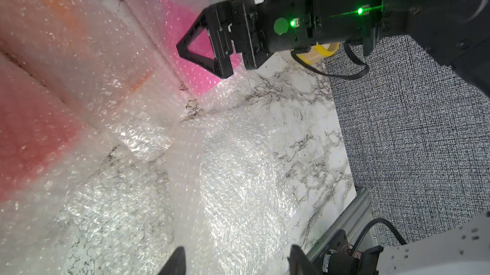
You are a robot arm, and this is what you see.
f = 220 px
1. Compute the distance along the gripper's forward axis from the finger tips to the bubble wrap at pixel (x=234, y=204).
20.8 centimeters
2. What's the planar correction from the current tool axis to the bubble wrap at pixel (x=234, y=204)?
0.2 centimeters to the right / 17.1 centimeters down
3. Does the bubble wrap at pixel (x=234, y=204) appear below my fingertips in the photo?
no
